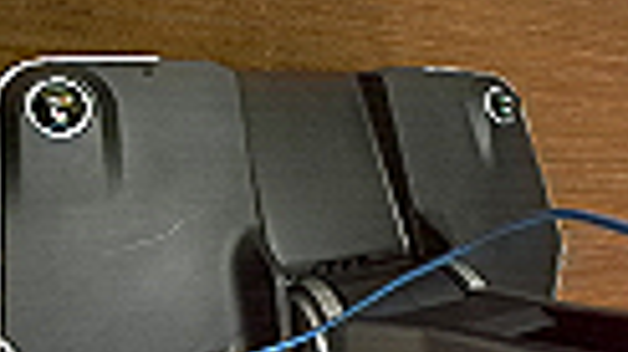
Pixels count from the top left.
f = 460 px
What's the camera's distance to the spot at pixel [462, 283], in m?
~0.430m

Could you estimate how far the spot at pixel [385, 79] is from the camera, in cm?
~58.5cm

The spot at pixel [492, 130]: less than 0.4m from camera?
no

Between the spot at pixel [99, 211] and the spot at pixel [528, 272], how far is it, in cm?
~51.1cm

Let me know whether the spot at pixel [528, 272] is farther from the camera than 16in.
yes

